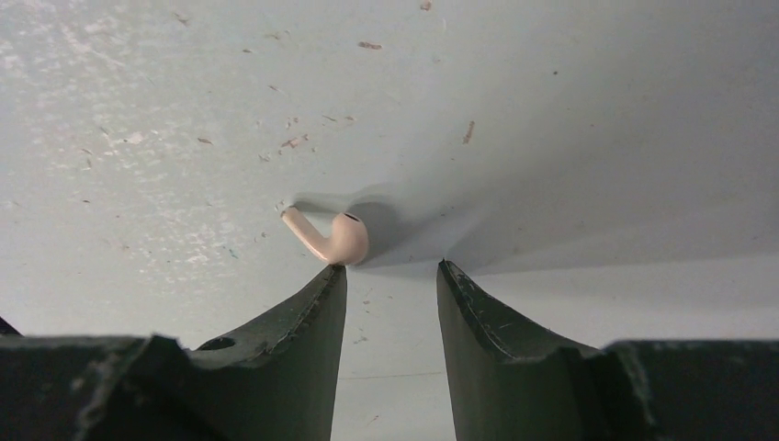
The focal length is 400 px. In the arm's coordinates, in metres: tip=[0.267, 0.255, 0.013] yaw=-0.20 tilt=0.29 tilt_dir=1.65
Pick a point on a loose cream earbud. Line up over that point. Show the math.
Loose cream earbud: at (329, 240)
Going straight down, the gripper lands at: (391, 263)
Offset right in the picture ≈ -0.023 m
Offset up in the picture ≈ 0.011 m
Picture right, in the arm's axes = (cos(yaw), sin(yaw)) = (cos(-0.20), sin(-0.20)) = (0.980, -0.199)
Picture up, in the arm's axes = (-sin(yaw), cos(yaw)) = (0.199, 0.980)
Move = offset right × picture right + offset up × picture up = -0.023 × (0.980, -0.199) + 0.011 × (0.199, 0.980) = (-0.020, 0.015) m
Target = tip + move = (0.267, 0.255) + (-0.020, 0.015) = (0.247, 0.270) m
Distance to move = √((-0.020)² + 0.015²) = 0.025 m
Already lined up (within 0.02 m)? 0.025 ≥ 0.02, so no
